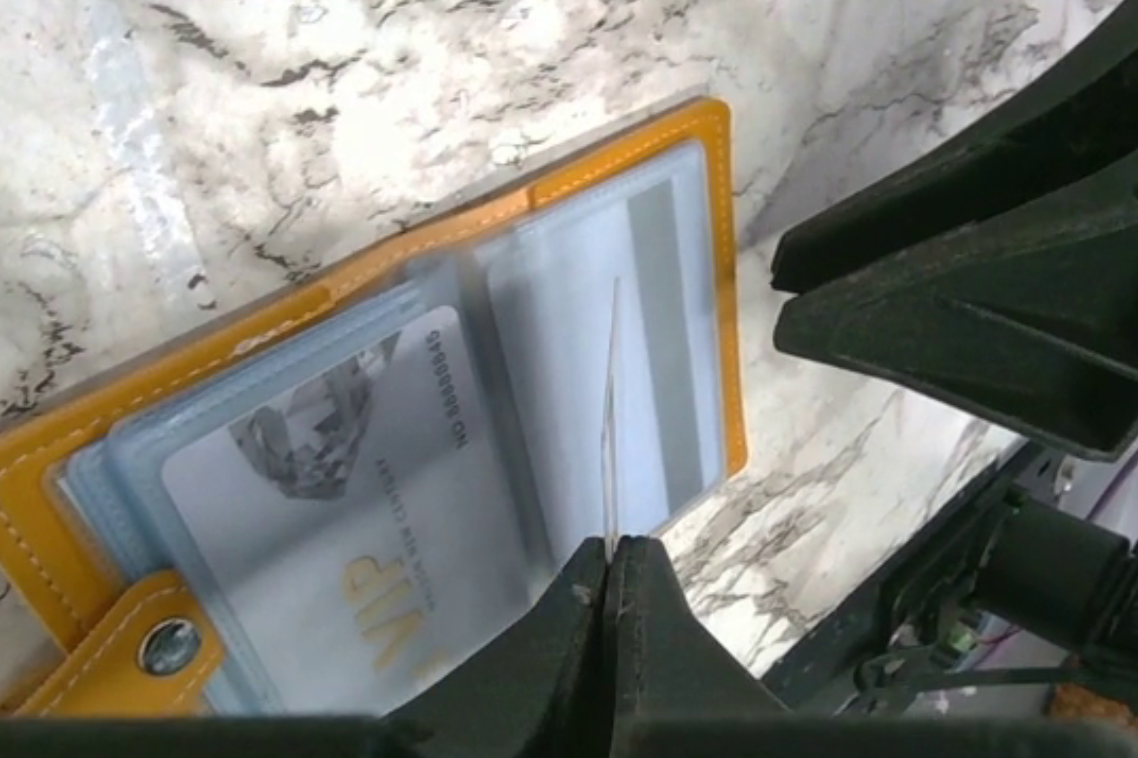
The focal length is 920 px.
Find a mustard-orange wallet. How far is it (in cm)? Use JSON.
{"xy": [298, 504], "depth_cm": 14.8}
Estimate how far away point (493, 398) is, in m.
0.174
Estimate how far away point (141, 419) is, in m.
0.126
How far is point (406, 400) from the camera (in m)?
0.158
